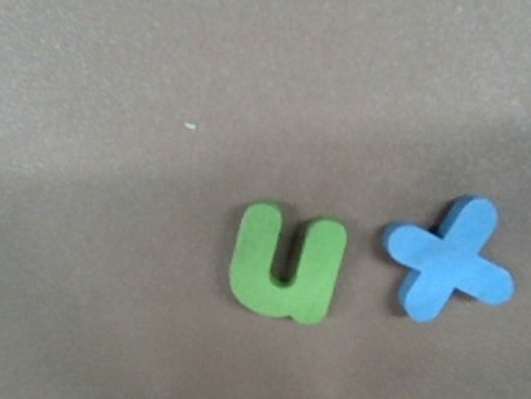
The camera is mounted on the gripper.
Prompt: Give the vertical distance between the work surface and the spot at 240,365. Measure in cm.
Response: Relative to the work surface, the height of the spot at 240,365 is 0.0 cm.

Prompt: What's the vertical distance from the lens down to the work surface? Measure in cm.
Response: The lens's height over the work surface is 14.2 cm.

